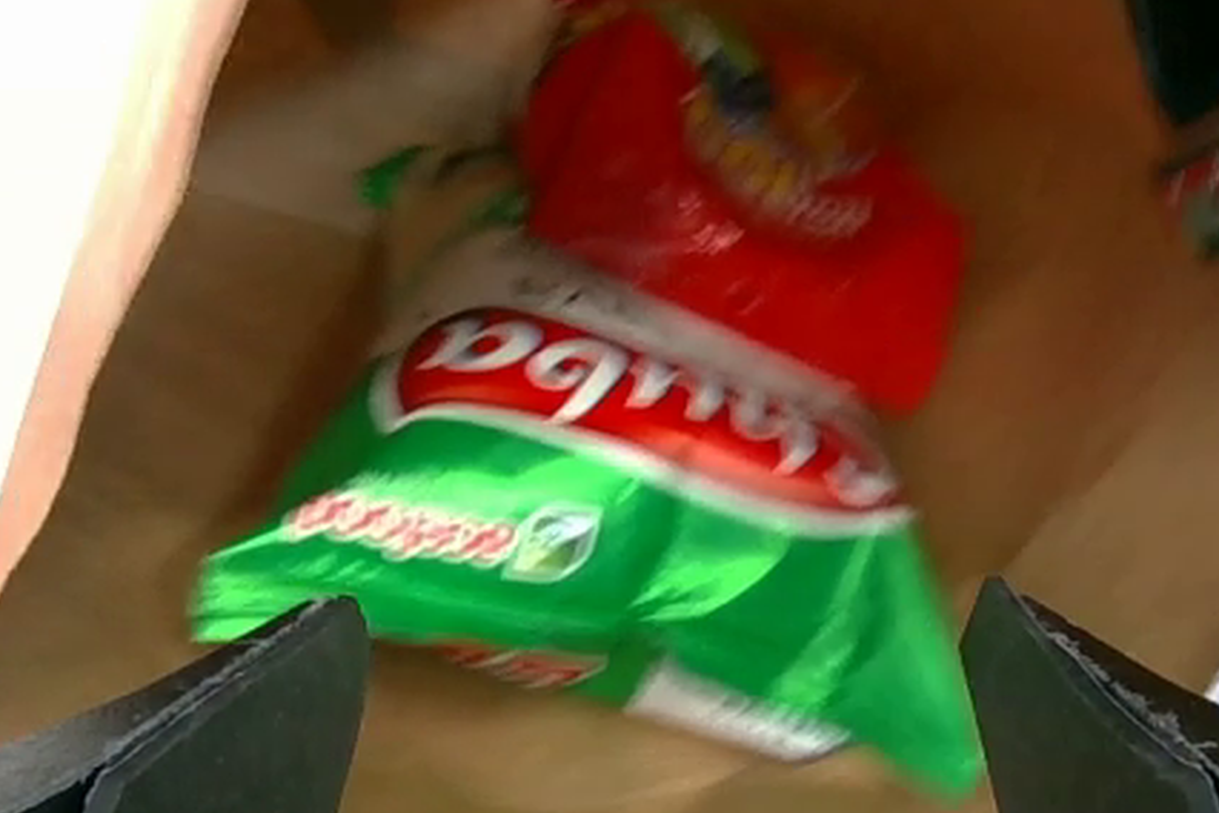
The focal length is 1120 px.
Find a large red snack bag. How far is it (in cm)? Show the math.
Location: (705, 161)
Endpoints: (540, 75), (956, 285)
Size in pixels = √((956 - 540)² + (285 - 75)²) = 466 px
True size ≈ 13.3 cm
Depth = focal length × true size / size in pixels = 1120 × 13.3 / 466 = 32.0 cm
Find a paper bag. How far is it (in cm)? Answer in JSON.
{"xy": [1148, 416], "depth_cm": 25.1}
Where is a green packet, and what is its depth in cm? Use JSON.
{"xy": [582, 490], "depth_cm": 25.5}
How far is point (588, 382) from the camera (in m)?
0.264
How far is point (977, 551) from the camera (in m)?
0.292
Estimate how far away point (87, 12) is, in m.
0.398
